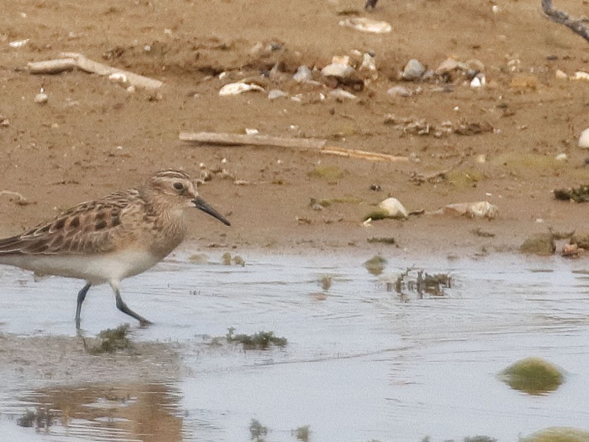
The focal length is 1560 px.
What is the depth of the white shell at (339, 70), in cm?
1412.5
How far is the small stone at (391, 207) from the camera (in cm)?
1149.2
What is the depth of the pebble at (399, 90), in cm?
1397.7
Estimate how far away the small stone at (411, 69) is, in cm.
1432.8
